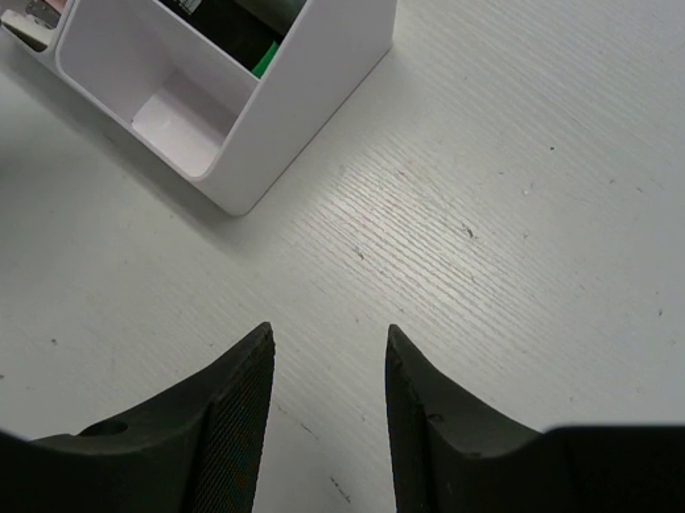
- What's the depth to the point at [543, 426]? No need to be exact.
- 0.26 m from the camera.
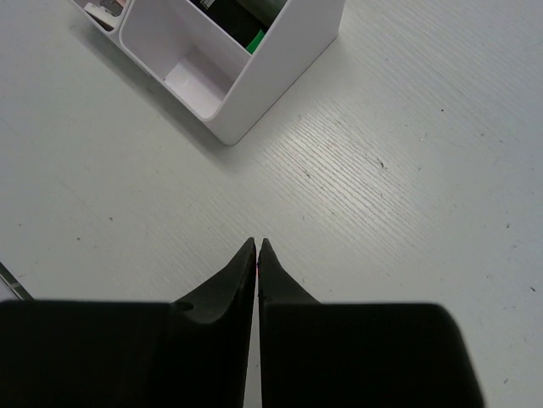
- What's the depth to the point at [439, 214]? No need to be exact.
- 0.27 m from the camera.
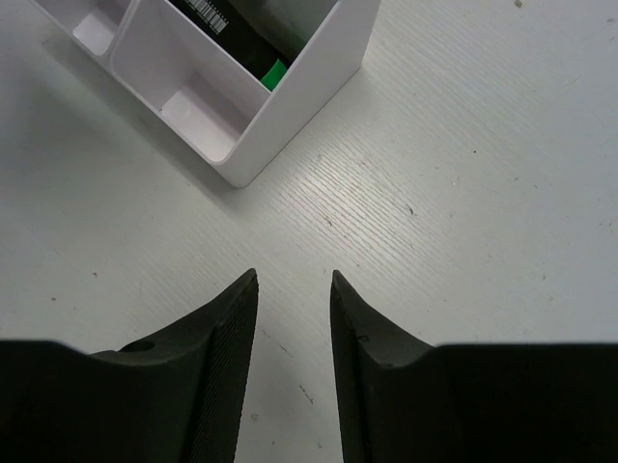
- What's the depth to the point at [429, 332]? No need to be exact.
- 0.27 m from the camera.
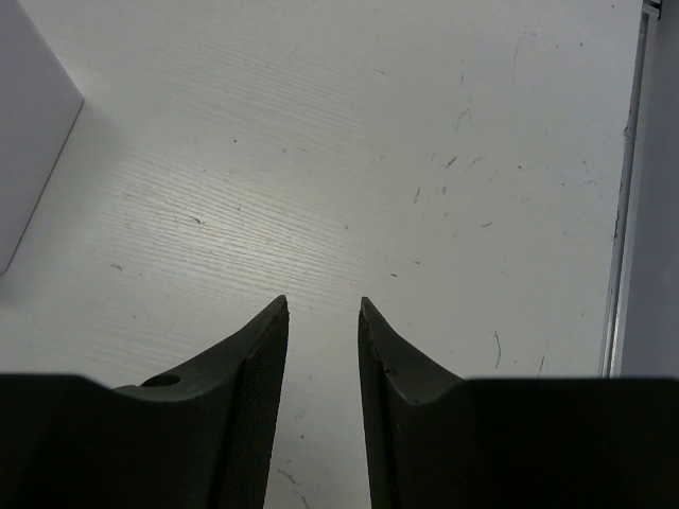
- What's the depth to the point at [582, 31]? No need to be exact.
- 0.40 m from the camera.
